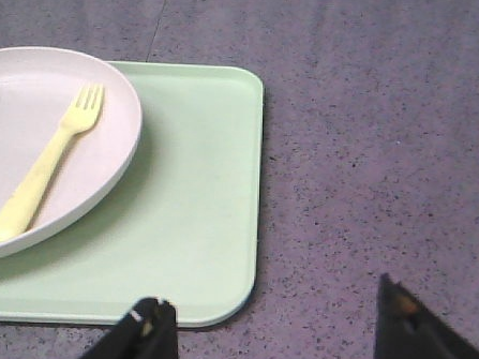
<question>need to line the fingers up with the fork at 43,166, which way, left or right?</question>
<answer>left</answer>
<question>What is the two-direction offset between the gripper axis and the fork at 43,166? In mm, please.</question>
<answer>166 mm to the left / 52 mm down</answer>
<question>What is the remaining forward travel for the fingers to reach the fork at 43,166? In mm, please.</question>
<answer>271 mm</answer>
